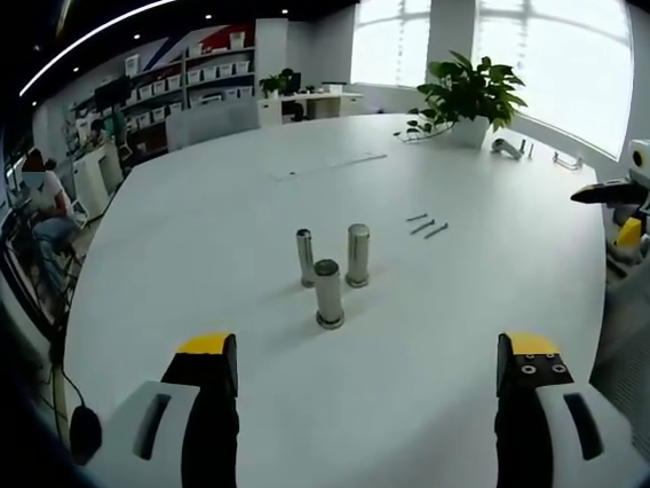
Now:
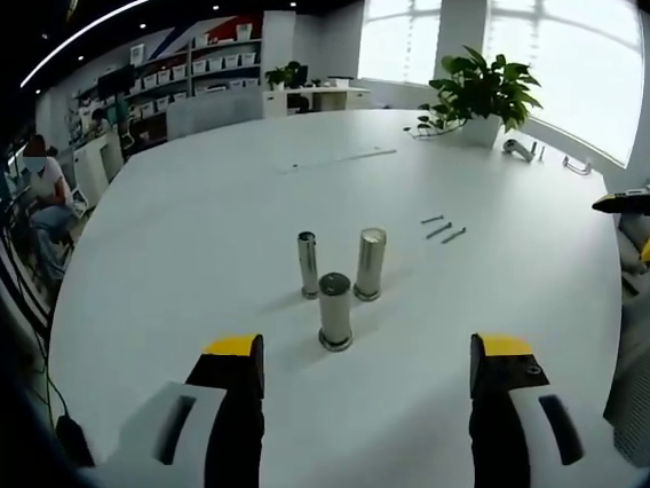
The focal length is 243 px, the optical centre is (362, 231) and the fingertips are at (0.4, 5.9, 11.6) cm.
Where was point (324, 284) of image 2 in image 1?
[317, 268]
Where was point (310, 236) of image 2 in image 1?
[306, 232]
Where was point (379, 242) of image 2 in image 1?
[364, 236]
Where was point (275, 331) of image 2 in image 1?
[275, 316]
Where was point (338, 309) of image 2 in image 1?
[330, 293]
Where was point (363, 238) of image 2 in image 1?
[350, 233]
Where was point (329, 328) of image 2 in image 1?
[324, 309]
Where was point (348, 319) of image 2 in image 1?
[339, 302]
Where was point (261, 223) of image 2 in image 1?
[262, 225]
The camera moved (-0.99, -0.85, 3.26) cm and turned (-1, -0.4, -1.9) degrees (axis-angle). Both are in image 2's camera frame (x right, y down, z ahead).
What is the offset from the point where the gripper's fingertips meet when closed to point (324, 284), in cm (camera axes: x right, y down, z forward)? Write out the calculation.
Match in image 1: (317, 268)
Lens distortion: small
Without the rotation = (317, 268) rotated by (1, 0.4, 1.9) degrees = (318, 262)
Shift in y = 262 - 284 = -22 px
Pixels from centre = 262 - 231 = 31 px
Depth = (focal length × move down - pixels from centre × move ahead) / shift = (243 × (-0.85) - 31 × 3.26) / (-22) = (-206.55 - 101.06) / (-22) = -307.61 / (-22) = 14.0 cm
Right of the camera = (x - centre x) × depth / focal length = (324 - 362) × 14.0 / 243 = -2.2 cm
Down from the camera = (y - centre y) × depth / focal length = (284 - 231) × 14.0 / 243 = 3.1 cm
Offset = (right, down, depth) - fingertips = (-2.2, 3.1, 14.0) - (0.4, 5.9, 11.6) = (-2.6, -2.8, 2.4) cm
Between the fingers? no
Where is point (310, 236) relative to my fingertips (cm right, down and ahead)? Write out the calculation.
Match in image 1: (306, 232)
Lens distortion: too large to triangulate
Estimated depth ≈ 17.5 cm
Right of the camera = (x - centre x) × depth / focal length = (310 - 362) × 17.5 / 243 = -3.7 cm
Down from the camera = (y - centre y) × depth / focal length = (236 - 231) × 17.5 / 243 = 0.4 cm
Offset = (right, down, depth) - fingertips = (-3.7, 0.4, 17.5) - (0.4, 5.9, 11.6) = (-4.1, -5.5, 5.9) cm
Between the fingers? no
